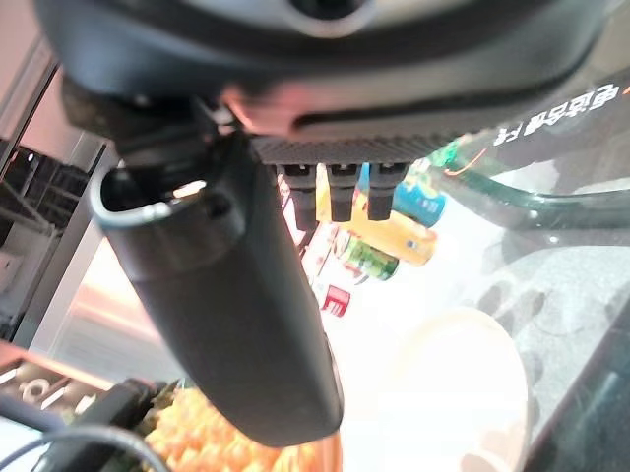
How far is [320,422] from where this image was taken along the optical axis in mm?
89

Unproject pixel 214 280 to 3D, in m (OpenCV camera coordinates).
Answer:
(-0.018, 0.007, 0.055)

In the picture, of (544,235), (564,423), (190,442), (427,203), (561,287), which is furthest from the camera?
(427,203)

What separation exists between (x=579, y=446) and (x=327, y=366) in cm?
21.8

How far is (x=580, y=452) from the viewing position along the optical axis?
7.33 inches

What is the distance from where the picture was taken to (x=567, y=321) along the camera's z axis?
25.1cm

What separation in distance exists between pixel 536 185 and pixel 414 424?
12.03 inches

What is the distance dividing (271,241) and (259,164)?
0.016 meters

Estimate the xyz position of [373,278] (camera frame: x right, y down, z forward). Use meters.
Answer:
(0.119, 0.070, 0.587)

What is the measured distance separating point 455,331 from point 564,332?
0.297 feet

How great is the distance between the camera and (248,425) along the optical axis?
0.081 metres

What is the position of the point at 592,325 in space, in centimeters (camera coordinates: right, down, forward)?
(21.9, 6.5, 23.2)

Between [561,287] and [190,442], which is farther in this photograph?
[561,287]

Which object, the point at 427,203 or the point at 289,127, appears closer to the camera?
the point at 289,127

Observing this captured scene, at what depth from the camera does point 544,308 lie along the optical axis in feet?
0.903

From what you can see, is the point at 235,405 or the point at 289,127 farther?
the point at 235,405

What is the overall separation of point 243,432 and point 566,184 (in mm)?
389

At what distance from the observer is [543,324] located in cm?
26.7

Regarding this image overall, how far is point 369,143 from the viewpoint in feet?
0.208

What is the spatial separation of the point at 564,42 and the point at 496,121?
0.012 meters

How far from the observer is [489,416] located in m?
0.252

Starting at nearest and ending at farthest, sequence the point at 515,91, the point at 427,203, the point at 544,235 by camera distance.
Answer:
the point at 515,91 < the point at 544,235 < the point at 427,203

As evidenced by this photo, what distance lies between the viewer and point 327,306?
0.639 m
